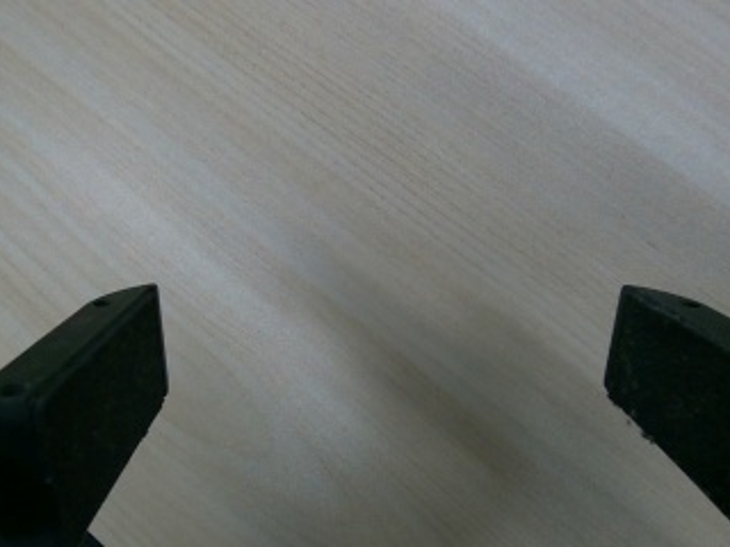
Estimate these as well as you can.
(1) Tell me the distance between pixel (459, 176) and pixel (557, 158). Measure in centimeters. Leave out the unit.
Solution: 2.5
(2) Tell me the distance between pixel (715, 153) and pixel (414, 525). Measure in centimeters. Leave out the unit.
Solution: 12.6
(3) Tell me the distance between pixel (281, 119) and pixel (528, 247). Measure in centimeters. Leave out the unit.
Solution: 7.7
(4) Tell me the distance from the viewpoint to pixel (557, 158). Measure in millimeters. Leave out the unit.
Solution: 131
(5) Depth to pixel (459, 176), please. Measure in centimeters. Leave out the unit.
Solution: 13.5
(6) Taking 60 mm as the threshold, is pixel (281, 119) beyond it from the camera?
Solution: Yep
